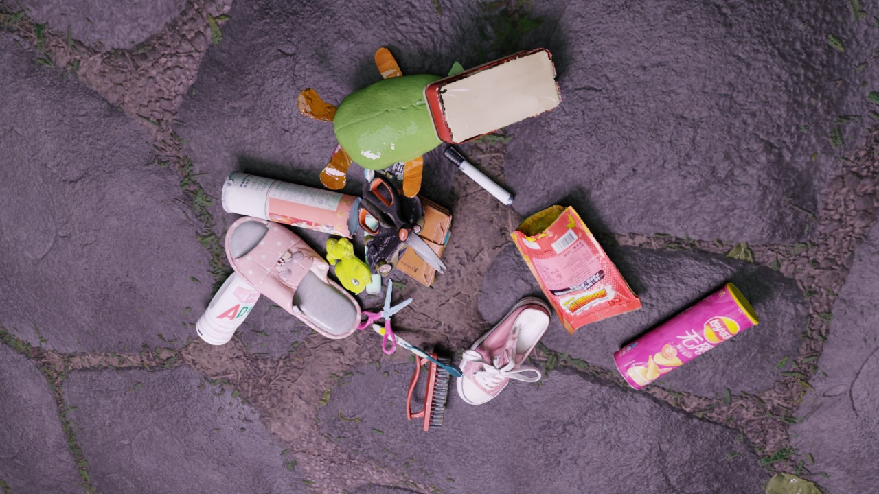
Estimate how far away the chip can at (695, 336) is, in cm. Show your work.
Edges: (618, 371), (747, 300)
Actual span parallel to the image plane ≈ 22.7 cm
Span in the image = √((747 - 618)² + (371 - 300)²) = 147 px
Focal length ≈ 630 px
Depth = focal length · actual span / span in the image = 630 · 22.7 / 147 = 97.3 cm
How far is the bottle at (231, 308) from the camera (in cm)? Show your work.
Edges: (246, 281), (204, 341)
Actual span parallel to the image plane ≈ 13.2 cm
Span in the image = √((246 - 204)² + (341 - 281)²) = 73 px
Depth = focal length · actual span / span in the image = 630 · 13.2 / 73 = 113.9 cm
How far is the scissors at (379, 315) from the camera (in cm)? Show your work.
Edges: (392, 282), (357, 327)
Actual span parallel to the image plane ≈ 9.9 cm
Span in the image = √((392 - 357)² + (327 - 282)²) = 57 px
Depth = focal length · actual span / span in the image = 630 · 9.9 / 57 = 109.4 cm
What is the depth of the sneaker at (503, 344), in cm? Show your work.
Edges: (457, 393), (549, 308)
Actual span parallel to the image plane ≈ 20.8 cm
Span in the image = √((549 - 457)² + (393 - 308)²) = 125 px
Depth = focal length · actual span / span in the image = 630 · 20.8 / 125 = 104.8 cm
